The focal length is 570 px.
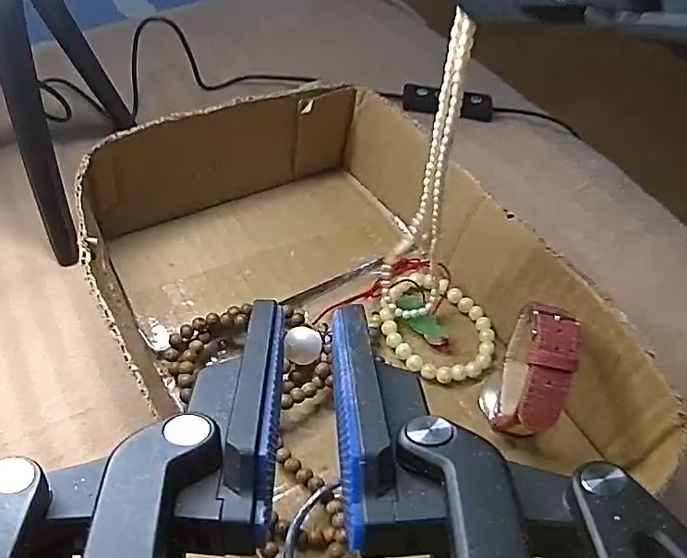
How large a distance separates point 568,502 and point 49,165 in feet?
0.918

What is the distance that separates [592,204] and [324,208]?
0.188m

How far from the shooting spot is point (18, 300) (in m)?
0.260

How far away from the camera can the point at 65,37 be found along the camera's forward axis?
10.68 inches

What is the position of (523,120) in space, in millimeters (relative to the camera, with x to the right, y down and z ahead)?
(141, -118, 415)

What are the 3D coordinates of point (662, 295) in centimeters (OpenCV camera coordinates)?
(20.0, 1.8, 31.9)

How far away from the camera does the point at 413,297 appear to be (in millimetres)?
287

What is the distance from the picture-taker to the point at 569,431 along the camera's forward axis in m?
0.248

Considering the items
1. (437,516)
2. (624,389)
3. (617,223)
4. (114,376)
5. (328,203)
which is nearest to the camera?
(437,516)

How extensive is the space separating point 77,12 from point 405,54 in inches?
12.82

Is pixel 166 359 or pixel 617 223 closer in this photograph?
pixel 166 359

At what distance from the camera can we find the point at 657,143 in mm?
1015

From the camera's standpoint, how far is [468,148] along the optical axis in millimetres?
382

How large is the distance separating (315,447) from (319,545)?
0.045 m

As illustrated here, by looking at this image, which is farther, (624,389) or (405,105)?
(405,105)

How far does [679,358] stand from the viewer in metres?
0.290

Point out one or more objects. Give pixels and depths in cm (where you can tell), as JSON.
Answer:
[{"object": "black tripod", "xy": [19, 93], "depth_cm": 23.7}, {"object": "single white pearl", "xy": [302, 344], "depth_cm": 14.7}, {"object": "green pendant", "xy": [436, 333], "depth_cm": 27.3}, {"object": "open cardboard box", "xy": [210, 165], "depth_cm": 29.4}, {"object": "red watch", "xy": [542, 360], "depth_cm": 20.5}, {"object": "cream pearl necklace", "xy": [440, 156]}]

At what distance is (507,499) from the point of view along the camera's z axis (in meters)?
0.070
